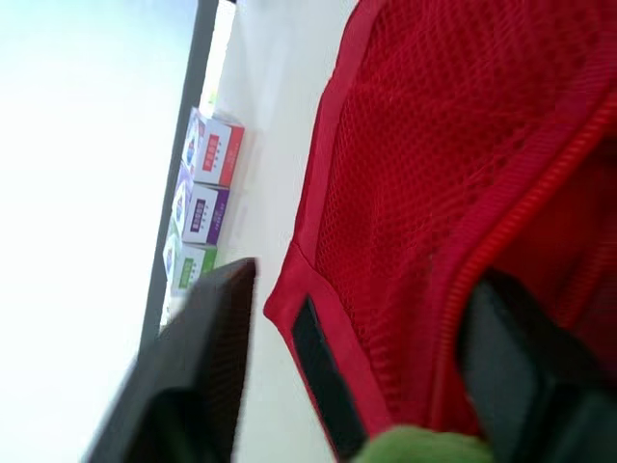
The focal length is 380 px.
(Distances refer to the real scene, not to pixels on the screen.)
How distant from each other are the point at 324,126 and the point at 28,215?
564 millimetres

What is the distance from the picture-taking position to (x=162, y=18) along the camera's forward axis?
0.515m

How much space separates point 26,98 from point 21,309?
32.4 cm

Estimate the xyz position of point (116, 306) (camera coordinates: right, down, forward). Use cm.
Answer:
(-33.1, 12.3, 63.0)

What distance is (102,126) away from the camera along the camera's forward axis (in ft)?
1.758

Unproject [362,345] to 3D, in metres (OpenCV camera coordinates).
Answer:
(0.017, 0.037, 0.124)

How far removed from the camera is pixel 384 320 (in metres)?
0.104

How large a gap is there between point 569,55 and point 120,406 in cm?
10.8

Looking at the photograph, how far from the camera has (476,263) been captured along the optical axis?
7.6 cm

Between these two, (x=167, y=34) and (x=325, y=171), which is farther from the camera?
(x=167, y=34)

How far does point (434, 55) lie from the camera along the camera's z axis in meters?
0.114

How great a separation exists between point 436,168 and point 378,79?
0.180ft

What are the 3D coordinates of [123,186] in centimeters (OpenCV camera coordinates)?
(-29.0, -7.2, 57.5)

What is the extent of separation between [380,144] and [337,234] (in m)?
0.043

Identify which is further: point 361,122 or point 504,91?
point 361,122

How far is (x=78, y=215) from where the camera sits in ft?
1.866

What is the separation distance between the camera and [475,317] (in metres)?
0.075

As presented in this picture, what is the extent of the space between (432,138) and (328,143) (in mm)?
70

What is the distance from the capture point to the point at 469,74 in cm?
10.0

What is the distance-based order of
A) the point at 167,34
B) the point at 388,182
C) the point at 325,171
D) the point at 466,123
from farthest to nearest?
the point at 167,34
the point at 325,171
the point at 388,182
the point at 466,123

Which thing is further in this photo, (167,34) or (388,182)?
(167,34)

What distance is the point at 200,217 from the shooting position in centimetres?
34.8

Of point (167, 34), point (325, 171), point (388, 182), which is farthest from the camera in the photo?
point (167, 34)
